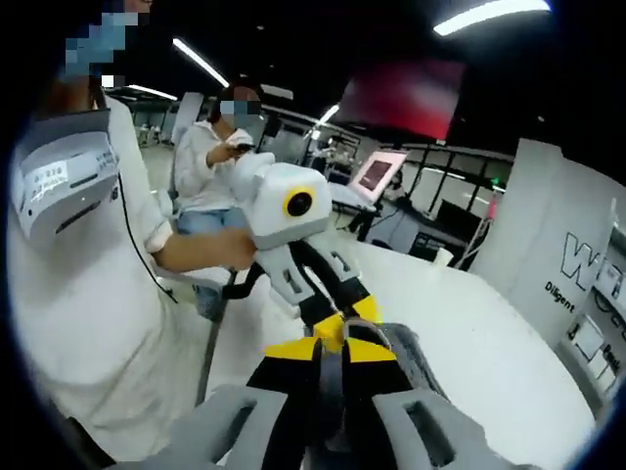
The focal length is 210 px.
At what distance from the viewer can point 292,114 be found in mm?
4867

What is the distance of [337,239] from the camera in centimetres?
21.2

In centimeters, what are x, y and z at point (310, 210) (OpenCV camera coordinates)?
(-1.4, -3.0, 18.1)

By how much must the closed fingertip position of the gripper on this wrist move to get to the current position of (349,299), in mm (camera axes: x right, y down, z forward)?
(9, -9, 44)

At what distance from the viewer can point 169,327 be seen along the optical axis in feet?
0.807

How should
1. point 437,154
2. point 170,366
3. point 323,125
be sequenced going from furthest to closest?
point 323,125 → point 437,154 → point 170,366

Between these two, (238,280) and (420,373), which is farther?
(238,280)

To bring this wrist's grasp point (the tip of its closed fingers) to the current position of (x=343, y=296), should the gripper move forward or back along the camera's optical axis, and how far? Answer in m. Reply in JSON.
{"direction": "forward", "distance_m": 0.046}

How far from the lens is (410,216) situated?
230.7 centimetres

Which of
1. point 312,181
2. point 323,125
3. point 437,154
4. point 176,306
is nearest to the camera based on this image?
point 312,181

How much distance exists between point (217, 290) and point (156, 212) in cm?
22.8

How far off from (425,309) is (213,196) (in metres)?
0.935

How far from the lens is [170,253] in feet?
1.078

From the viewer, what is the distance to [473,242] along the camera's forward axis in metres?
2.274

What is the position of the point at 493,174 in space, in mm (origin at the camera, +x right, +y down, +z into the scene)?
(3046, -1271, 2692)

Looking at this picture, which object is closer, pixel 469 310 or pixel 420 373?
pixel 420 373

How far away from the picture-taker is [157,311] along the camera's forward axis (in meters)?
0.240

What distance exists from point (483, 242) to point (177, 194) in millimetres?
3159

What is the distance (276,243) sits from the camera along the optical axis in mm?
185

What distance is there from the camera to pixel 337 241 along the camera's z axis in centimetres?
21.0

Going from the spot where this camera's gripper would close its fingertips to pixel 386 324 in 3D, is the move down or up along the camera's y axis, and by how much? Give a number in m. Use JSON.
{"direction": "down", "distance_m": 0.081}

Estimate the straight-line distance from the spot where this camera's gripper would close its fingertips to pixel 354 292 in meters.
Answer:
0.051

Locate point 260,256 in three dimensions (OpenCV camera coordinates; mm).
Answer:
(-59, 10, 182)

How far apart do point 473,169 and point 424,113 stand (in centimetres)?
387.2

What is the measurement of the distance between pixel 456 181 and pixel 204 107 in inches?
225.50

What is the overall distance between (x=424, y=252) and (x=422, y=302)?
6.717ft

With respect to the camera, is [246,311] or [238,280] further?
[238,280]
